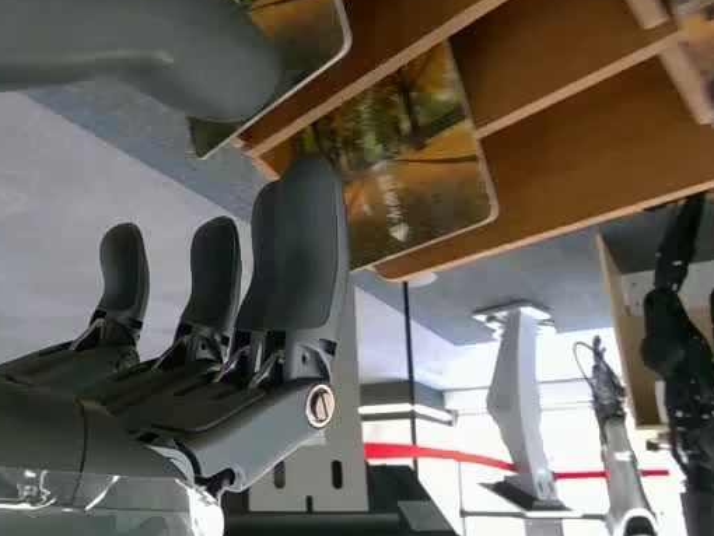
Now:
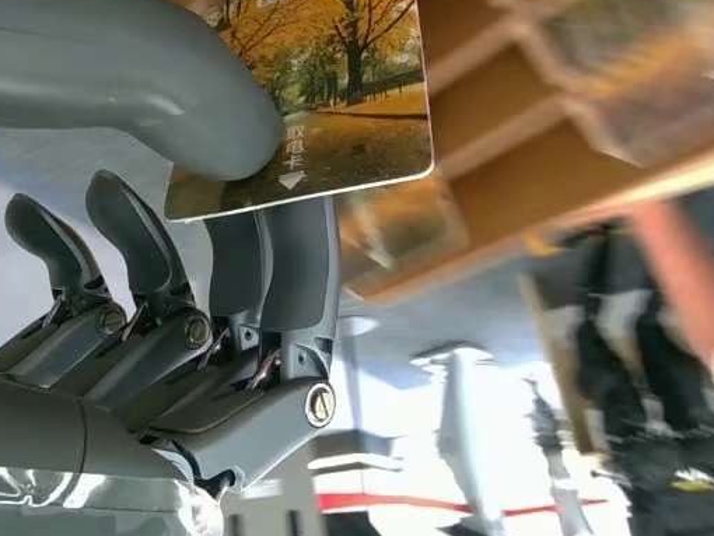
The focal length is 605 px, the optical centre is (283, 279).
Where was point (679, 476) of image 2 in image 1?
out of view
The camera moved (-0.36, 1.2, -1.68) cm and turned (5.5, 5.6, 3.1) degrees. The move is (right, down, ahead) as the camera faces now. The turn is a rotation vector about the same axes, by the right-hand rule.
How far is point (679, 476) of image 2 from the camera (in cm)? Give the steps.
Same point in image 1: out of view, so can't triangulate
Depth ≈ 112.6 cm
